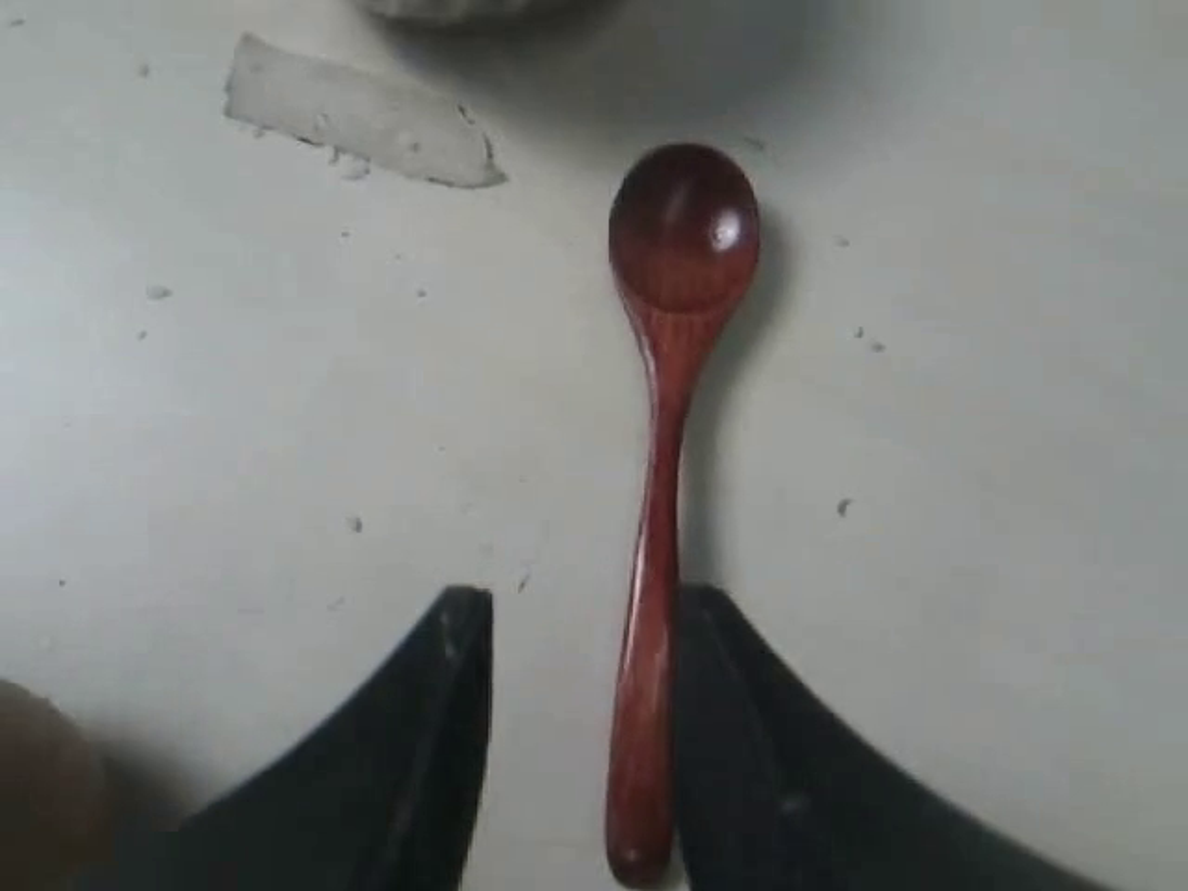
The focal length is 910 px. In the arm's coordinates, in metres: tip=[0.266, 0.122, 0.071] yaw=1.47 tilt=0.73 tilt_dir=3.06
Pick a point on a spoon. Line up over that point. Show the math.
Spoon: pixel (687, 208)
Where the gripper would land: (585, 699)
Gap right in the image ≈ 0.026 m
Gap up in the image ≈ 0.124 m
Image right, in the arm's axes = (cos(yaw), sin(yaw)) = (cos(1.47), sin(1.47)) = (0.101, 0.995)
Image up, in the arm's axes = (-sin(yaw), cos(yaw)) = (-0.995, 0.101)
Move = gap right × image right + gap up × image up = 0.026 × (0.101, 0.995) + 0.124 × (-0.995, 0.101) = (-0.121, 0.038) m
New position = tip + move = (0.266, 0.122) + (-0.121, 0.038) = (0.145, 0.160) m
Distance to move = √((-0.121)² + 0.038²) = 0.127 m
Lined up already (within 0.02 m)? 0.127 ≥ 0.02, so no
